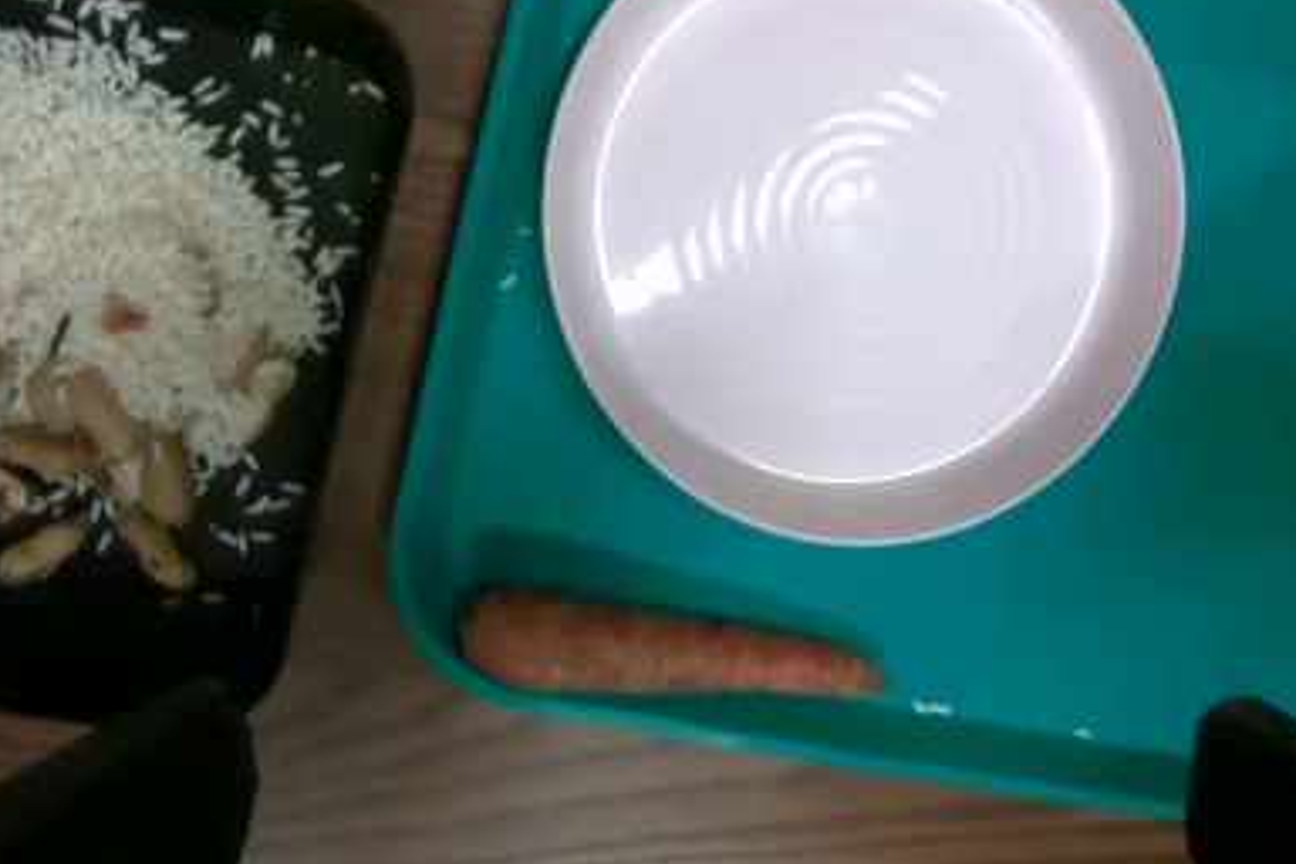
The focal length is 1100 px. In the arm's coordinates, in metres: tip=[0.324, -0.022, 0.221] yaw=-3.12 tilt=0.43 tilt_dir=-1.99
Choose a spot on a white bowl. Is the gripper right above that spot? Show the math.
White bowl: at (869, 190)
Spot straight below the gripper: (573, 411)
Error right in the picture ≈ 0.087 m
Error up in the picture ≈ 0.064 m
Picture right, in the arm's axes = (cos(yaw), sin(yaw)) = (cos(-3.12), sin(-3.12)) = (-1.000, -0.022)
Picture up, in the arm's axes = (-sin(yaw), cos(yaw)) = (0.022, -1.000)
Move = error right · picture right + error up · picture up = 0.087 · (-1.000, -0.022) + 0.064 · (0.022, -1.000) = (-0.086, -0.066) m
Target = tip + move = (0.324, -0.022) + (-0.086, -0.066) = (0.238, -0.088) m
Distance to move = √((-0.086)² + (-0.066)²) = 0.108 m
Lined up (within 0.02 m)? 0.108 ≥ 0.02, so no
